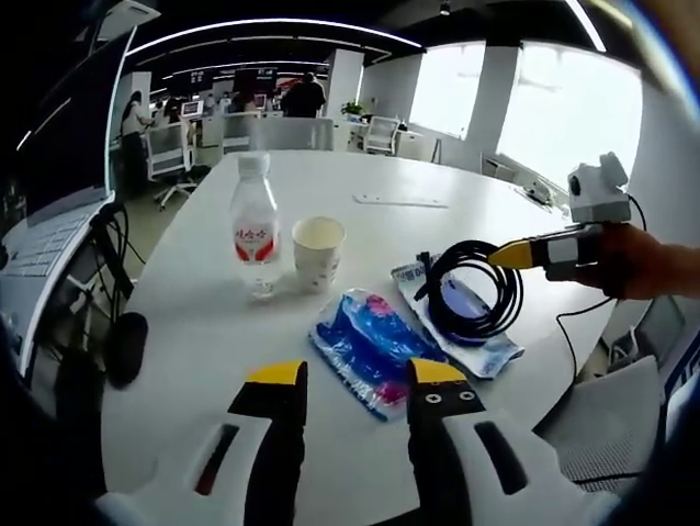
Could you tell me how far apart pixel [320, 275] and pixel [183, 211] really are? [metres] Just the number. 0.410
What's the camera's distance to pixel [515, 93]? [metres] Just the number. 1.762
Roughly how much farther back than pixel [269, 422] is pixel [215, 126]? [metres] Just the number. 3.534
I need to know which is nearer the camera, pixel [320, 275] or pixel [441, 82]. pixel [320, 275]
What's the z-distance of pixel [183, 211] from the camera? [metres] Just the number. 0.435
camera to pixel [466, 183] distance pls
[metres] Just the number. 0.963
